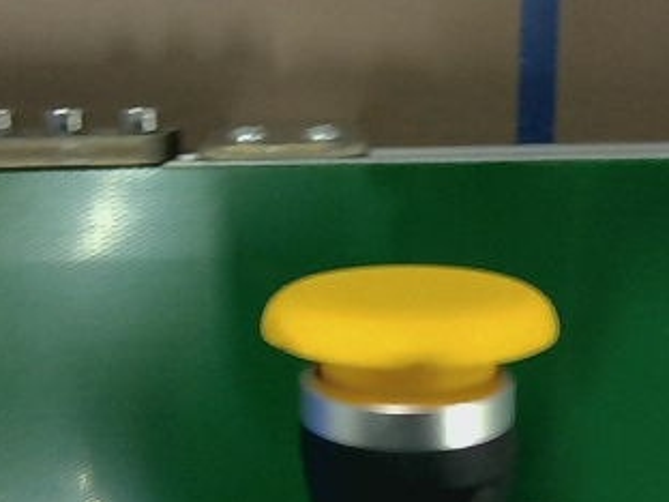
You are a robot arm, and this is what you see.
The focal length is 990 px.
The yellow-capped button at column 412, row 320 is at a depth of 13.9cm.
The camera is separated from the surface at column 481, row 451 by 13.4cm.
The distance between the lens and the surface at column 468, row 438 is 13.3cm.
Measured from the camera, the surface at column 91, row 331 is 20.1cm away.
